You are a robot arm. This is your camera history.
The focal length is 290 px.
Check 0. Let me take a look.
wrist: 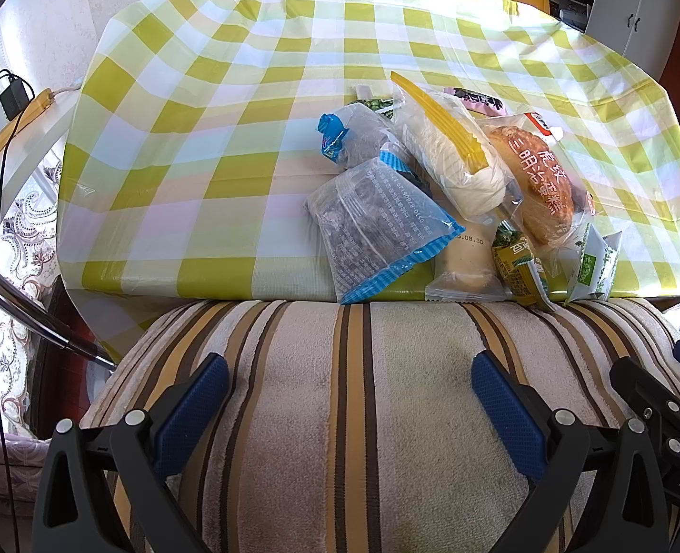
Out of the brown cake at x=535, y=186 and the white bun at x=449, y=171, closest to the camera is the white bun.
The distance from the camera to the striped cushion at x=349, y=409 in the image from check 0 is 9.6 centimetres.
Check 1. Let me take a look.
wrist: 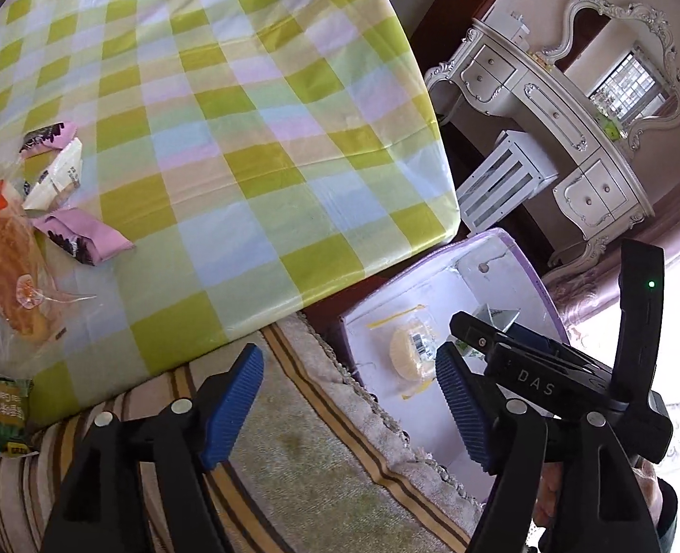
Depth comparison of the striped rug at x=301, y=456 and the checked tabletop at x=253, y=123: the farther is the checked tabletop.
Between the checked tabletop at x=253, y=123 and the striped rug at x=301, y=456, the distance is 28.0 centimetres.
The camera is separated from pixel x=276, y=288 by 19.4 centimetres.
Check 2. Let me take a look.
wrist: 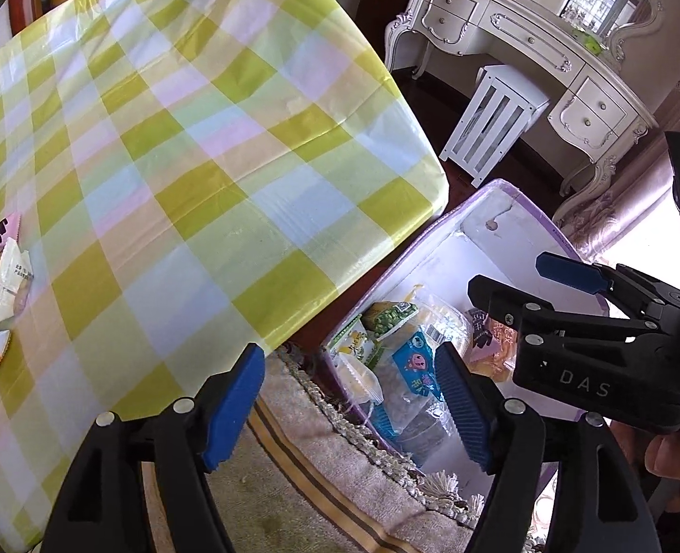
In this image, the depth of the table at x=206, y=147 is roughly 21.6 centimetres.
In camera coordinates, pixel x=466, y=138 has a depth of 102.9 centimetres.
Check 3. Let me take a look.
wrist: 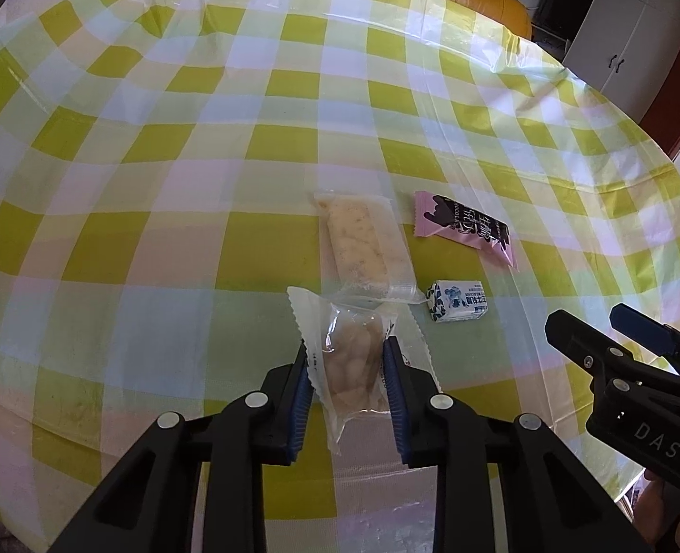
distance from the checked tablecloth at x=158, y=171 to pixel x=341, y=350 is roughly 18.9 centimetres
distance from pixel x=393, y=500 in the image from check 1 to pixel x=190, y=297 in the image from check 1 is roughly 16.3 centimetres
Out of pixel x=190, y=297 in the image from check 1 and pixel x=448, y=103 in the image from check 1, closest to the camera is pixel x=190, y=297 in the image from check 1.
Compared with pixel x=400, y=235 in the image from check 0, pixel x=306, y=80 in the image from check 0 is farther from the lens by 17.7 centimetres.
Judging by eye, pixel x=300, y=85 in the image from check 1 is 29.8 centimetres from the camera.
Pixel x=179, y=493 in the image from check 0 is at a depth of 6.6 centimetres.
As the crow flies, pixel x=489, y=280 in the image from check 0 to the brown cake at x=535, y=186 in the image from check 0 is 7.9 centimetres.
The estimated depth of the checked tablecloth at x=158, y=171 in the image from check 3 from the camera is 18.2 centimetres.
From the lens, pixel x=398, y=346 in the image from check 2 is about 27.2 centimetres away.
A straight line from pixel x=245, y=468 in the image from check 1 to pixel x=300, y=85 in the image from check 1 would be 36.9 centimetres long.
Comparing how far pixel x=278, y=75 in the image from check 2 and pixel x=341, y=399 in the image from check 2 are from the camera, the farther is pixel x=278, y=75 in the image from check 2.
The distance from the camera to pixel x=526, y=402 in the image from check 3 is 14.0 centimetres.
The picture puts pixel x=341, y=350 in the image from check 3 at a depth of 11.8 centimetres.
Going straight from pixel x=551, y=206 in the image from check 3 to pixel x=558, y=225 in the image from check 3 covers 3.0 centimetres.
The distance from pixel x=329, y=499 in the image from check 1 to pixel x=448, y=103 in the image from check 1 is 202.1 centimetres.
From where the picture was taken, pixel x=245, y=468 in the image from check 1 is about 10.4 centimetres away.
